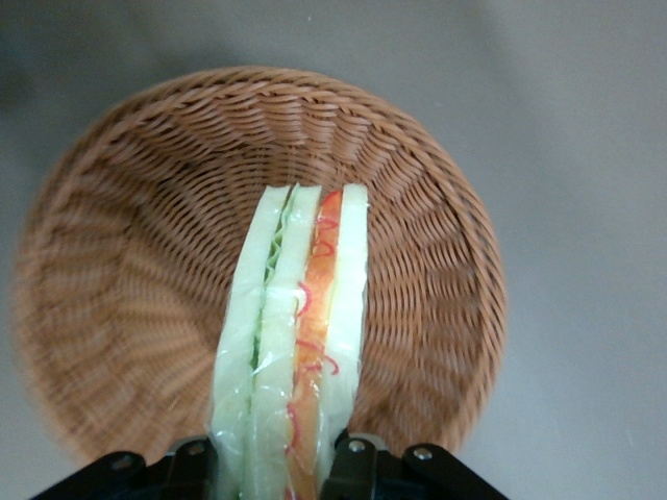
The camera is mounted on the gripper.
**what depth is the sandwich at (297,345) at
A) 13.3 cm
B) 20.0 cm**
A

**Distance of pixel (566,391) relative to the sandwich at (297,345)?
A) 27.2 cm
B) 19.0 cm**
A

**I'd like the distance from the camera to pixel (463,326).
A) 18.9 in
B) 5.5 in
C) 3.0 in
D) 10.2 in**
D

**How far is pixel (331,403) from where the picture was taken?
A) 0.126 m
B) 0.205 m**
A

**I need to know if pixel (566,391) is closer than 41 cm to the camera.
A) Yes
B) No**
A

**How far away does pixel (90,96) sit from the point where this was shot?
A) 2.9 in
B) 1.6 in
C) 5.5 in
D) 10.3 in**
D

